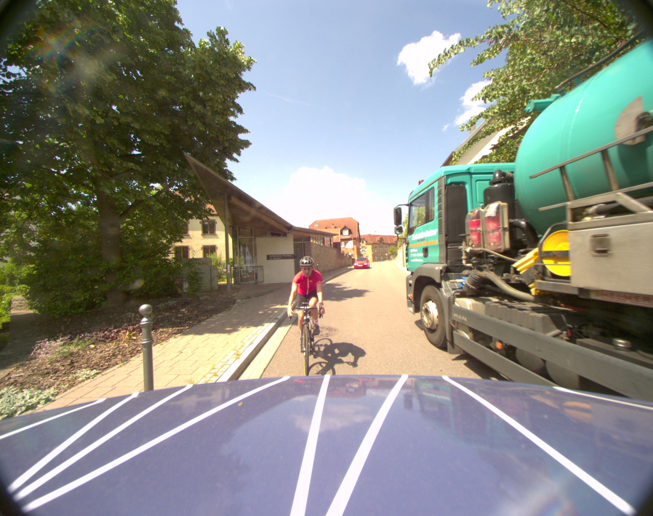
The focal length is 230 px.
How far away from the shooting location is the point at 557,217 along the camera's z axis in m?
2.25

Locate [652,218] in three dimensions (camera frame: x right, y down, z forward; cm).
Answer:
(210, -27, 148)

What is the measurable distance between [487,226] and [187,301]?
9.27 m

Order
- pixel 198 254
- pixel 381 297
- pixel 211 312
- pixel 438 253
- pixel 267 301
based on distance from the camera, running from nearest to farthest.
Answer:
pixel 438 253
pixel 211 312
pixel 267 301
pixel 381 297
pixel 198 254

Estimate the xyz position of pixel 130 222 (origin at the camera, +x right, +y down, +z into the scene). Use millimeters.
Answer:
(-10264, -1980, 11934)

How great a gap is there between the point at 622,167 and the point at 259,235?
1647 cm

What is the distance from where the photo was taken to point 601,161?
1.64 m

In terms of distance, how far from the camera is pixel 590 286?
5.31ft

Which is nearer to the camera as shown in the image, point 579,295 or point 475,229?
point 579,295

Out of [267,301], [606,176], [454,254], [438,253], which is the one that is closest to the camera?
[606,176]

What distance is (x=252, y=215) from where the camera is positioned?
1034cm

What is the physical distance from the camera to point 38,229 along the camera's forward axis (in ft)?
33.3

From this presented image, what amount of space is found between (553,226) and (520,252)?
0.40 meters

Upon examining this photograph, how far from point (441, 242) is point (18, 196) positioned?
551 inches

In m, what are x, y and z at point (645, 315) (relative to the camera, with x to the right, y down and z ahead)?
(1.86, 0.32, 1.35)

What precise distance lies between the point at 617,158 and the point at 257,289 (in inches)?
481

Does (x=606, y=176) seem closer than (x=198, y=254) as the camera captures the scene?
Yes

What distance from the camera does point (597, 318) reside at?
1567mm

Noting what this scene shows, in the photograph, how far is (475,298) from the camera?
2893mm

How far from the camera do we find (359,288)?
1213 centimetres

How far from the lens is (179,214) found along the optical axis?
33.6 feet

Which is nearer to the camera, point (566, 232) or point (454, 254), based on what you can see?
point (566, 232)

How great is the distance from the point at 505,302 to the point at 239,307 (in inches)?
278
